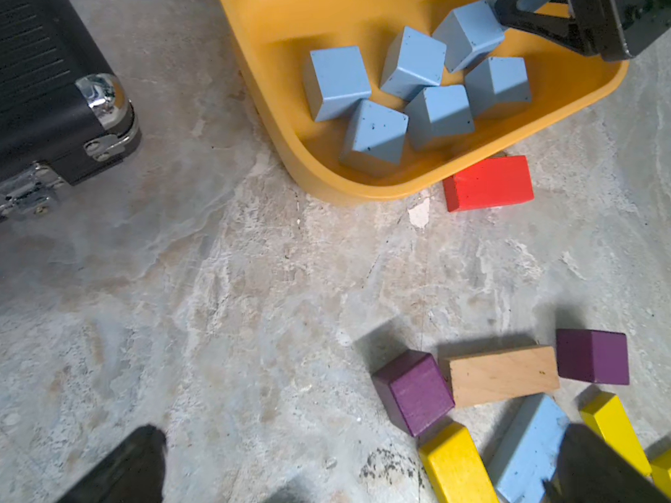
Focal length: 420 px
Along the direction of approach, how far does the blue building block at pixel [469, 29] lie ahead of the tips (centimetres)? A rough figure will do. It's 23 cm.
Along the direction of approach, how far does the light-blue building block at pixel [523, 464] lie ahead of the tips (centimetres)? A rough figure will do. It's 9 cm.
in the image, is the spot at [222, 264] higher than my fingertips Yes.
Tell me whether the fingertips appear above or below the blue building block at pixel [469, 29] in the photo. The fingertips appear below the blue building block at pixel [469, 29] in the photo.
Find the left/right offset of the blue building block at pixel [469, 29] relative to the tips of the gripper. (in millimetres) For the blue building block at pixel [469, 29]: 73 mm right.
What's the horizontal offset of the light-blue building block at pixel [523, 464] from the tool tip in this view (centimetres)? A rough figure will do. Close to 9 cm right.
